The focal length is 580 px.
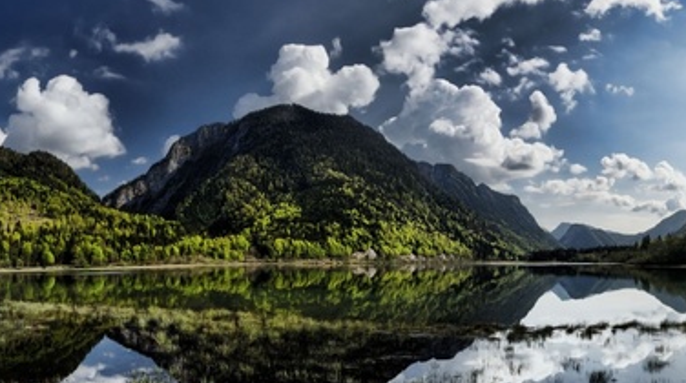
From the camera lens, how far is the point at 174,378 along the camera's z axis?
1039 inches

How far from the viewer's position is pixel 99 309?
58898mm

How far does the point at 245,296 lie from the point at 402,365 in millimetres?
50417

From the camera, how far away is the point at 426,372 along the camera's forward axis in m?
26.6

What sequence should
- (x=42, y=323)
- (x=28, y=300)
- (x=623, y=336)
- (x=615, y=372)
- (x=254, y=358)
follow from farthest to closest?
(x=28, y=300) > (x=42, y=323) > (x=623, y=336) > (x=254, y=358) > (x=615, y=372)

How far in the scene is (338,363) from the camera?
2909cm

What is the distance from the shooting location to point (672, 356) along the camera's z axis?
28.9 m

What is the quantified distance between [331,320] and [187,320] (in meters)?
12.0

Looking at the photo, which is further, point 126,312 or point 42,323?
point 126,312

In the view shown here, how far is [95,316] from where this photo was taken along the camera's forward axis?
52.4 m

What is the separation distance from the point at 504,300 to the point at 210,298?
37125mm

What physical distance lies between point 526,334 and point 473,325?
6140 millimetres

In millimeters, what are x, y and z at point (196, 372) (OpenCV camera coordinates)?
(-6862, 8678, 27587)

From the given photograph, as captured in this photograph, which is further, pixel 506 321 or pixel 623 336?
pixel 506 321

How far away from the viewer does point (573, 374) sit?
25.3m

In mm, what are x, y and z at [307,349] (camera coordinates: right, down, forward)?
(-1987, 9358, 33728)

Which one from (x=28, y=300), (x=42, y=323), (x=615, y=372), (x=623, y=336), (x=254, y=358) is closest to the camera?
(x=615, y=372)

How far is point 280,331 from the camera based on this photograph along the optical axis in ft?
137

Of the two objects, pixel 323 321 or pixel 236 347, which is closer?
pixel 236 347

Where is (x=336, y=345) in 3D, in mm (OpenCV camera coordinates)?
(-285, 9525, 35001)

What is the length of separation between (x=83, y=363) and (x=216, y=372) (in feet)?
25.2

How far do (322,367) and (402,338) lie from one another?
11.0 meters

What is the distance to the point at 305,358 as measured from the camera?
101ft
